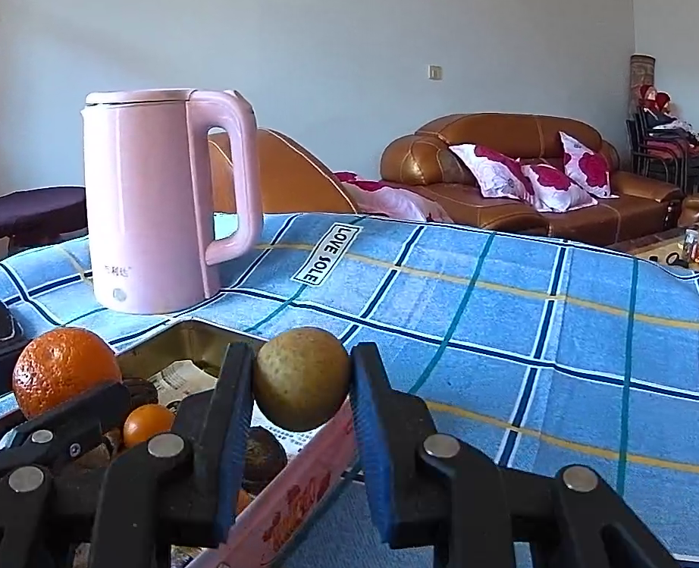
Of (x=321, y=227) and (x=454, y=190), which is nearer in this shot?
(x=321, y=227)

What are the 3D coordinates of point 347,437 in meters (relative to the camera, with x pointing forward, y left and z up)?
(0.246, 0.000, -0.084)

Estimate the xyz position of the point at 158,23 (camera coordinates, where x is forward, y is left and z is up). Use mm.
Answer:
(1876, 914, 1264)

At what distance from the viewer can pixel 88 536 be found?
61 mm

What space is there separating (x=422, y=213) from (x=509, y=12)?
2212 millimetres

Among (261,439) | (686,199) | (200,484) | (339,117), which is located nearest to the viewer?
(200,484)

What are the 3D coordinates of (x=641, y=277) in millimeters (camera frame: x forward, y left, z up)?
(380, -278, -2)

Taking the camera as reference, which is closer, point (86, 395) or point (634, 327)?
point (86, 395)

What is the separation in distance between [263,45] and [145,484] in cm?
246.6

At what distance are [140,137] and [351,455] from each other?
31.9cm

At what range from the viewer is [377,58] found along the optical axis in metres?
2.445

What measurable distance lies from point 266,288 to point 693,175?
390.3cm

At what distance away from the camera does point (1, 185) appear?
1784mm

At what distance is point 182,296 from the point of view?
1.433 ft

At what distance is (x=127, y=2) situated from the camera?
176.3 cm

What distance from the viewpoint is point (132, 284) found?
411 mm

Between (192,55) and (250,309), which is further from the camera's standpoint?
(192,55)

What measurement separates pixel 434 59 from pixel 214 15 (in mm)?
1362

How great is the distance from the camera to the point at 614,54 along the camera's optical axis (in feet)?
10.924

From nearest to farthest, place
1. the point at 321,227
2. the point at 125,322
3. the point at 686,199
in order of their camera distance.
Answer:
the point at 125,322 < the point at 321,227 < the point at 686,199

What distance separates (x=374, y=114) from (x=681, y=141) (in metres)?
2.552

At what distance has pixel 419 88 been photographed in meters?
2.624

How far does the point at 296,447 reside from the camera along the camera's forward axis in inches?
10.60
